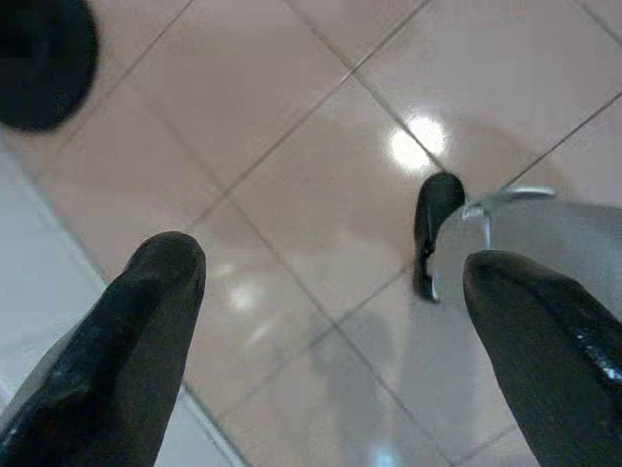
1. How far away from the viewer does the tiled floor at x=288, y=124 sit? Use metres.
It's roughly 0.650 m from the lens.
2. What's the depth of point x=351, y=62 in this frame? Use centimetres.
Somewhere near 61.9 cm.
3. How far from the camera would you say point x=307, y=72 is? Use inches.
Its depth is about 25.0 in.
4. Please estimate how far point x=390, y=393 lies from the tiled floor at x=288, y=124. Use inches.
Around 18.3 in.
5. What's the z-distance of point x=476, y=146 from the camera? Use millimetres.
592 mm or so.
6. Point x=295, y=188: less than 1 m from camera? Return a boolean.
True
